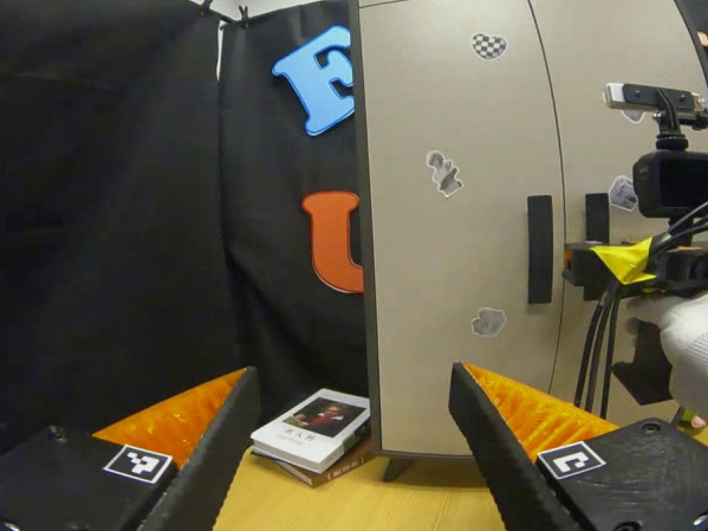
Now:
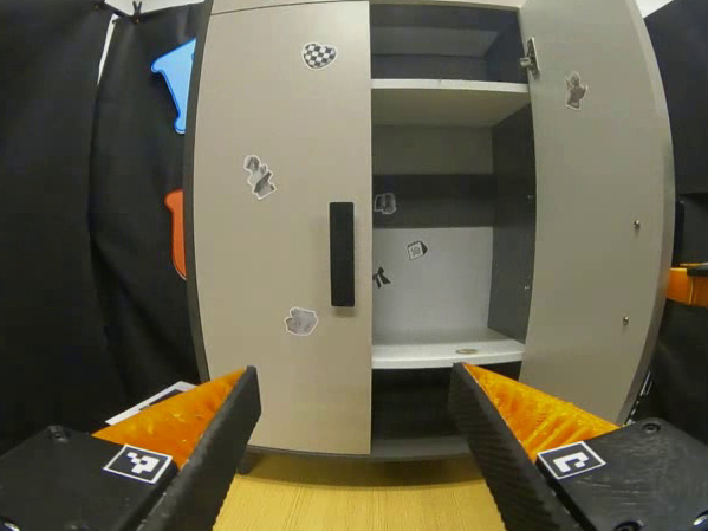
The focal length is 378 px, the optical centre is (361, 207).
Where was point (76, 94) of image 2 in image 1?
[196, 100]
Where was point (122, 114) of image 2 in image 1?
[247, 119]
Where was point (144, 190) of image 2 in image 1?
[279, 195]
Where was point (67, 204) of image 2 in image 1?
[206, 204]
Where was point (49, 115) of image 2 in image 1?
[181, 128]
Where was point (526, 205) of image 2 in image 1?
hidden
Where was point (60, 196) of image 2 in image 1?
[199, 198]
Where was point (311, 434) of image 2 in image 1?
hidden
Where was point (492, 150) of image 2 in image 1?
hidden
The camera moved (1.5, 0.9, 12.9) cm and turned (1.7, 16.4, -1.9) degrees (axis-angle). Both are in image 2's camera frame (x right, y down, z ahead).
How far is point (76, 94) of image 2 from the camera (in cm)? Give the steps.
Same point in image 1: (196, 100)
Lens distortion: too large to triangulate
Depth by eye ≈ 79.3 cm
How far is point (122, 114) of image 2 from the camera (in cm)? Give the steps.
Same point in image 1: (247, 119)
Lens distortion: too large to triangulate
Depth by eye ≈ 91.8 cm
